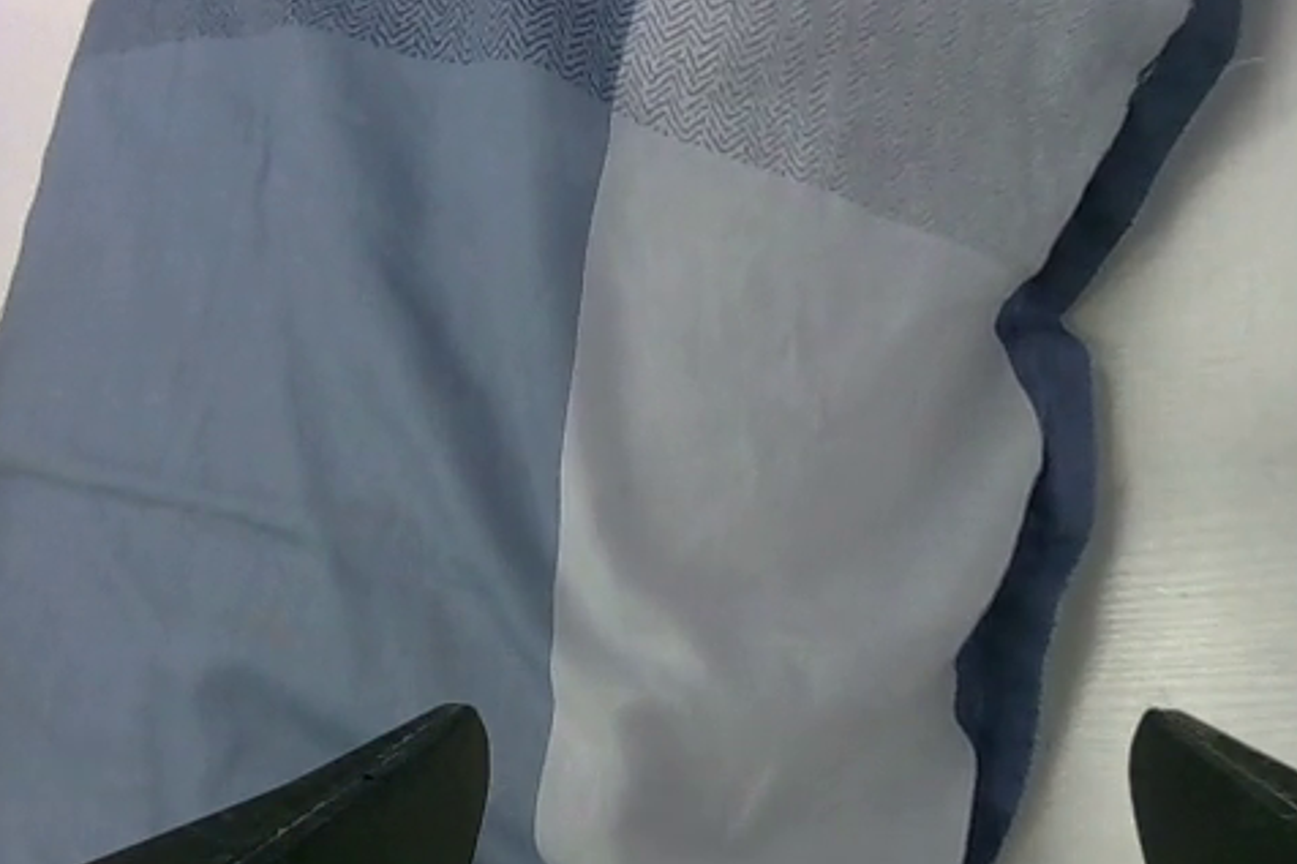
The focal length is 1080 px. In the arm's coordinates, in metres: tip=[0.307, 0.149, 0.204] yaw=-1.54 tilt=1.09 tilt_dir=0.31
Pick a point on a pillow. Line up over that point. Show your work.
Pillow: pixel (532, 325)
Spot straight below the gripper: (1101, 730)
Error right in the image ≈ -0.075 m
Error up in the image ≈ 0.079 m
Image right, in the arm's axes = (cos(yaw), sin(yaw)) = (cos(-1.54), sin(-1.54)) = (0.031, -1.000)
Image up, in the arm's axes = (-sin(yaw), cos(yaw)) = (1.000, 0.031)
Move = error right · image right + error up · image up = -0.075 · (0.031, -1.000) + 0.079 · (1.000, 0.031) = (0.077, 0.077) m
Goal = tip + move = (0.307, 0.149) + (0.077, 0.077) = (0.384, 0.226) m
Distance to move = √(0.077² + 0.077²) = 0.109 m
Lined up before moving (within 0.02 m)? 0.109 ≥ 0.02, so no
